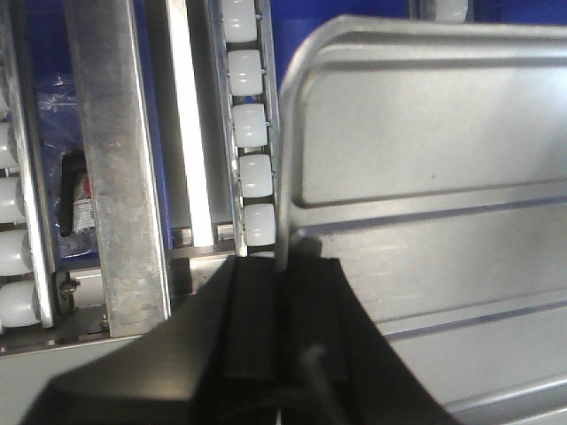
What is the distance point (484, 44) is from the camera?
14.4cm

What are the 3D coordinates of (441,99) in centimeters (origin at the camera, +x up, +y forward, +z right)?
(3.2, 15.0, 5.8)

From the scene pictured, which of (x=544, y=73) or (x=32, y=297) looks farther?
(x=32, y=297)

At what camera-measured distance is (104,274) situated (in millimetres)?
272

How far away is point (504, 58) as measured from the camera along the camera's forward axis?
0.149 meters

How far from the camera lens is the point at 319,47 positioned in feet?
0.406

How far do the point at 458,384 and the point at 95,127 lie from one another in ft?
0.759

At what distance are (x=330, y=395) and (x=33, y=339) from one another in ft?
0.880

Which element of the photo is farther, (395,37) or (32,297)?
(32,297)

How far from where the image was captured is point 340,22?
116 mm

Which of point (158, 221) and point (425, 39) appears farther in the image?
point (158, 221)

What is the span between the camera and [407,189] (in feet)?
0.523

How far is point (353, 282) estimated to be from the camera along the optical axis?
0.510 ft

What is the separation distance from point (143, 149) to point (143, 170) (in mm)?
13

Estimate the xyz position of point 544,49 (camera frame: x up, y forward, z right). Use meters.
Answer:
(0.049, 0.148, 0.092)

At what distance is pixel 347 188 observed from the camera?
153 millimetres

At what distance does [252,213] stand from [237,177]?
28 mm

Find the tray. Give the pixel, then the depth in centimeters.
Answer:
(425,178), 16.1 centimeters
